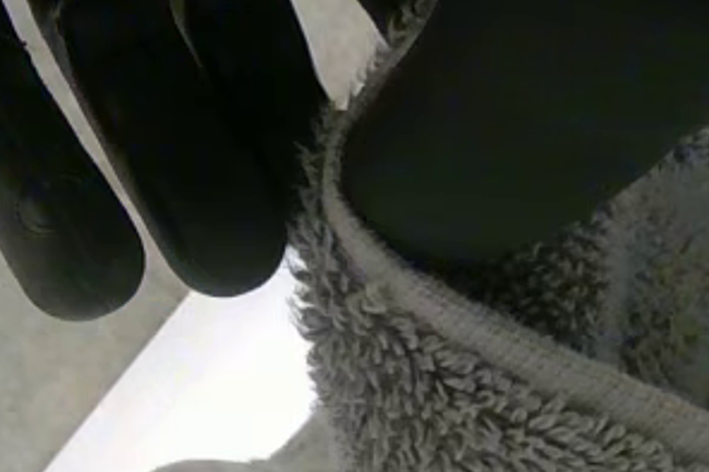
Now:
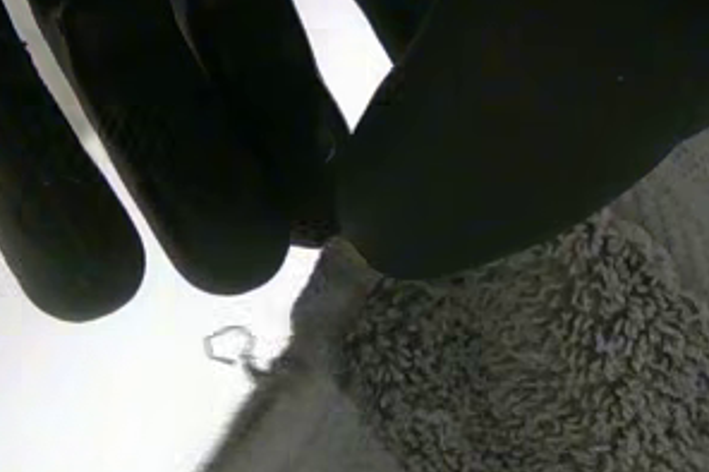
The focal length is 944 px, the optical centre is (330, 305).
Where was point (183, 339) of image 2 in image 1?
out of view
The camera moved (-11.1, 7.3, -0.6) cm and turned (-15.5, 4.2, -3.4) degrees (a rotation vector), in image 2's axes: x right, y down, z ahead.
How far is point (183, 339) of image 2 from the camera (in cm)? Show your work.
In image 1: out of view, so can't triangulate
Depth ≈ 45.2 cm
